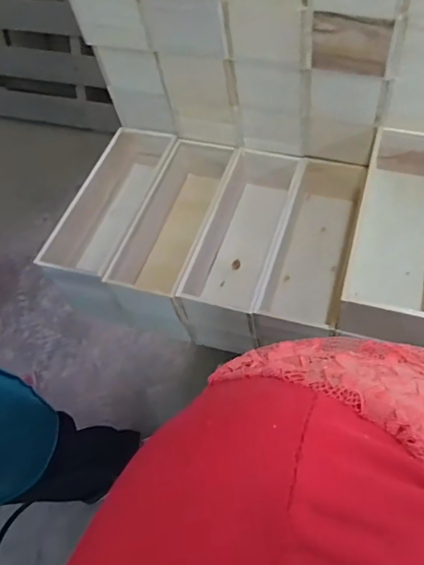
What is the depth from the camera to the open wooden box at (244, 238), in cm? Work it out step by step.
Edges: (255, 152), (211, 347)
Actual size across the line of sight ≈ 36.3 cm
Size in the image = √((255 − 211)² + (347 − 152)²) = 200 px
Focal length ≈ 460 px
Distance from the camera = focal length × actual size / size in the image = 460 × 36.3 / 200 = 83.5 cm
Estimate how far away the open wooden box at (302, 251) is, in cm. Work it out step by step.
Edges: (326, 162), (290, 338)
Actual size across the line of sight ≈ 31.9 cm
Size in the image = √((326 − 290)² + (338 − 162)²) = 180 px
Distance from the camera = focal length × actual size / size in the image = 460 × 31.9 / 180 = 81.5 cm
